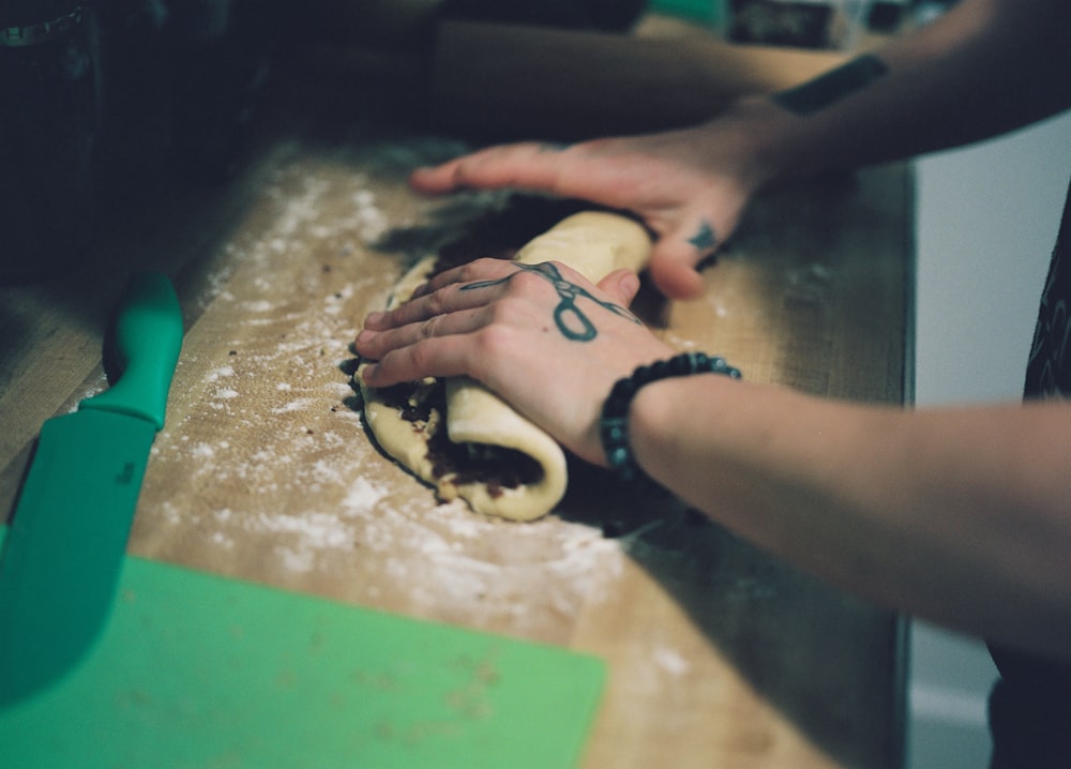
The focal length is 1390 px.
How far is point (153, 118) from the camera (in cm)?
96.9
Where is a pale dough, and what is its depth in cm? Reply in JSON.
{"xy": [481, 404], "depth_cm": 72.9}
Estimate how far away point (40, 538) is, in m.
0.696
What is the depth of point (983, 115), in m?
0.918
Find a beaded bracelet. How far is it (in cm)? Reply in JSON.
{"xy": [629, 392], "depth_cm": 70.4}
